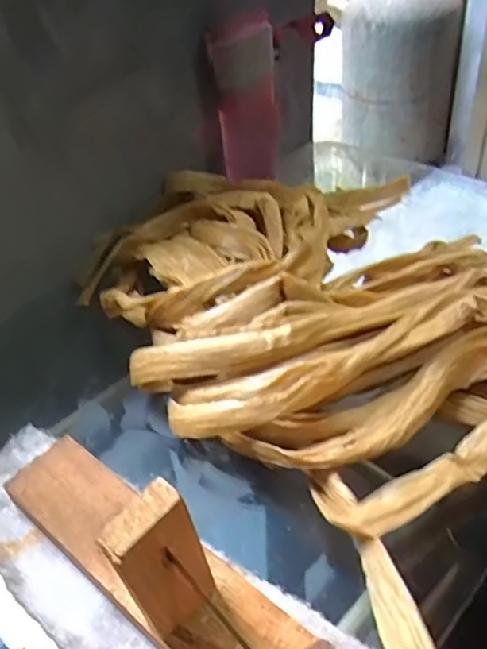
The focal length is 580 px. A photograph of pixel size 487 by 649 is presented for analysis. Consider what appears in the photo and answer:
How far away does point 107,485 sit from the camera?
40.9 centimetres

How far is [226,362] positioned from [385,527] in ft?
0.519

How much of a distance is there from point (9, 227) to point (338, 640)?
1.549 ft

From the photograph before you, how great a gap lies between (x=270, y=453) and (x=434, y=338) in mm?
154

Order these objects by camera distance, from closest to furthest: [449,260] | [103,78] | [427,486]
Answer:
[427,486]
[449,260]
[103,78]

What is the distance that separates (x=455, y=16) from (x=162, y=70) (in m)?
1.183

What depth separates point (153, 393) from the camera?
50.0cm

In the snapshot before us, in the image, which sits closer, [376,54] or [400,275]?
[400,275]

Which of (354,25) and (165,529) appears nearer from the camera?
(165,529)

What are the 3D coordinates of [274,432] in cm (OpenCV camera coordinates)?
(2.3, 7.9, 42.6)

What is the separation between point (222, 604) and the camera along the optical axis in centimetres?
34.1

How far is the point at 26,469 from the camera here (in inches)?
16.65

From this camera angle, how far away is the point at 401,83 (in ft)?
5.210

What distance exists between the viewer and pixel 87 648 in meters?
0.342

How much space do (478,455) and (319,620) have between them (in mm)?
150

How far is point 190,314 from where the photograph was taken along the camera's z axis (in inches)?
18.80

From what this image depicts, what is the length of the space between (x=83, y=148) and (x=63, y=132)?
33 mm

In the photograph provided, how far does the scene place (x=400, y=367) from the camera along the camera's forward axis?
454mm

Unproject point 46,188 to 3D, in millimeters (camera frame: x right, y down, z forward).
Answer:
(-207, -143, 599)

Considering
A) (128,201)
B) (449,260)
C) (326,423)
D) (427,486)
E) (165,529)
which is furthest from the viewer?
(128,201)

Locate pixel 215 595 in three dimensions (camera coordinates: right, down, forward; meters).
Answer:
(-0.017, 0.161, 0.344)

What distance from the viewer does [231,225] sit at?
591 millimetres

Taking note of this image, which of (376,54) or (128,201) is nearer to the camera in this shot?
(128,201)
